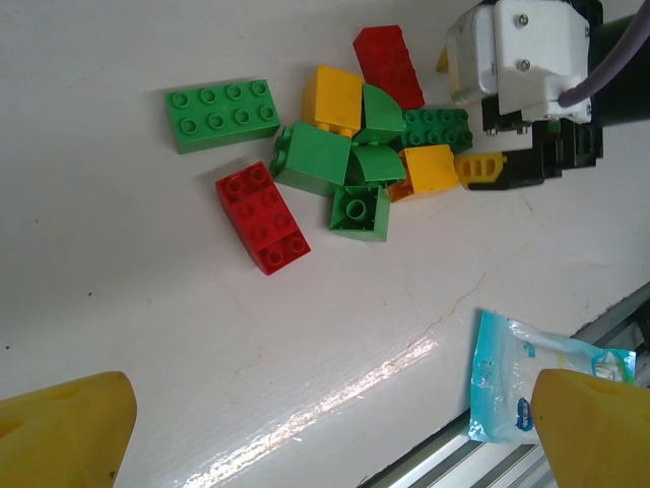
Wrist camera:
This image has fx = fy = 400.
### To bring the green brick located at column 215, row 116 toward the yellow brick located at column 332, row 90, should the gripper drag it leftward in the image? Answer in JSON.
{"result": "no"}

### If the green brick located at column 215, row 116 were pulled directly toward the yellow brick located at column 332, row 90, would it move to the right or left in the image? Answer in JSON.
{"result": "right"}

